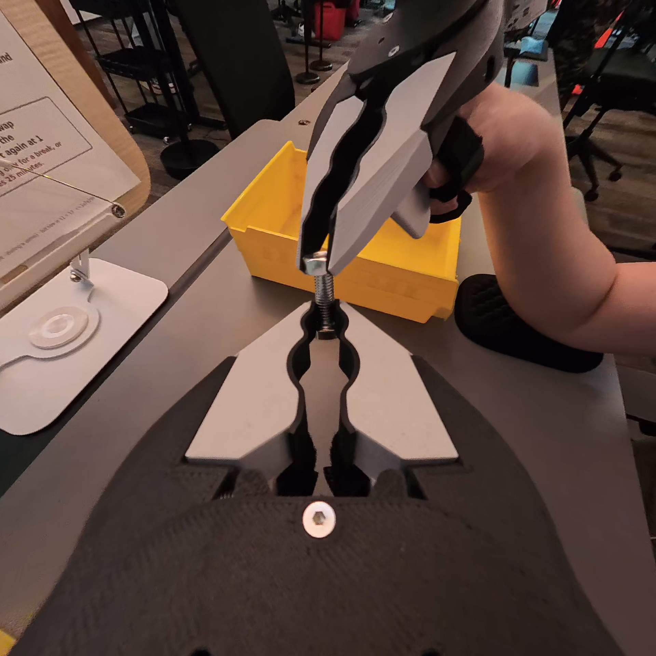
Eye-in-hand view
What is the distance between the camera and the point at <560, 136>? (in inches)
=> 8.2 in.
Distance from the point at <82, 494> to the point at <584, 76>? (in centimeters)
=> 255.9 cm.
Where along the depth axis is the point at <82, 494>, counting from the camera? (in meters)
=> 0.259 m.
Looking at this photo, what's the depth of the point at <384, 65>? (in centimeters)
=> 13.8 cm.
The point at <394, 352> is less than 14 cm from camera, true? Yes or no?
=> Yes.
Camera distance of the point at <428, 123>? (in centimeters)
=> 10.6 cm.
